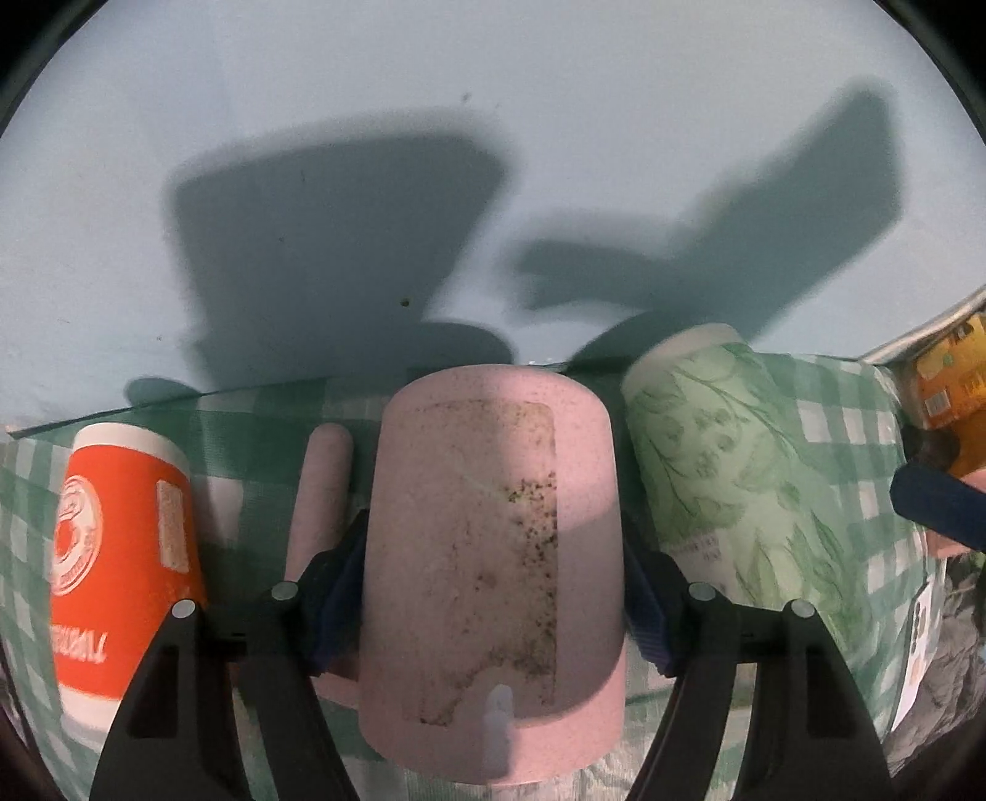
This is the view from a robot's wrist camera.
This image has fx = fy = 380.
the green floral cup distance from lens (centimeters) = 9.3
